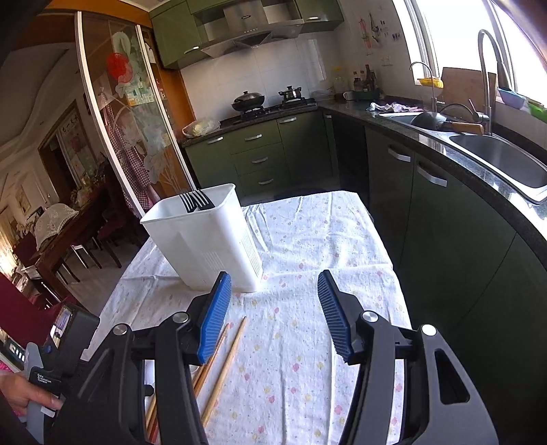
1. How far away does point [168, 252] sit from the point where this was shot? A rough figure will do.
29 centimetres.
2. How far does the camera sit from point [381, 202]? A rough figure will do.
88 centimetres.
3. Tell me the distance between the camera and point [181, 297]. A rough figure will do.
34 centimetres.
4. What's the range from the camera to point [242, 262]? A rough figure will do.
27 centimetres.
5. Tell me the distance between the camera and point [111, 302]. A rough figure will do.
36 centimetres.
6. Identify whichever of point [122, 132] and point [170, 81] lies farther from the camera.
Point [170, 81].
7. how far between point [170, 81] and point [111, 302]
A rough figure will do.
214 centimetres.
